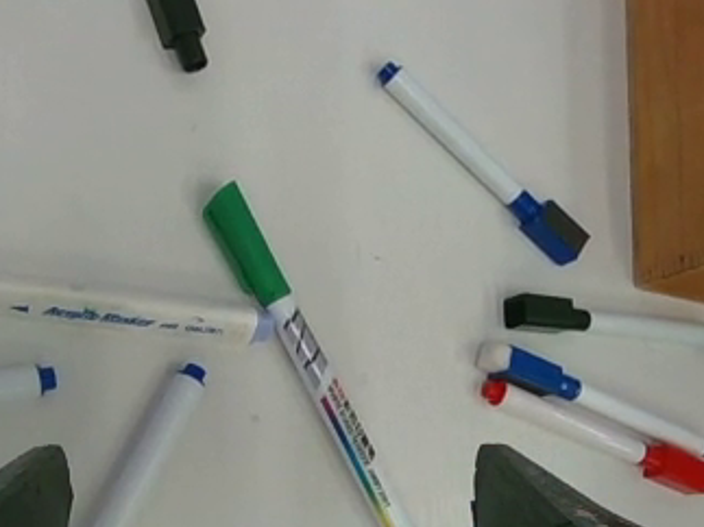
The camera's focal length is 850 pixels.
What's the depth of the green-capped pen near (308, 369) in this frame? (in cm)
27.7 cm, roughly.
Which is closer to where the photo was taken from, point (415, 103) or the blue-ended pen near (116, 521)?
The blue-ended pen near (116, 521) is the nearer one.
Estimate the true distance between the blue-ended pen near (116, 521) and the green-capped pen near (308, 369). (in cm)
Just about 7.8 cm.
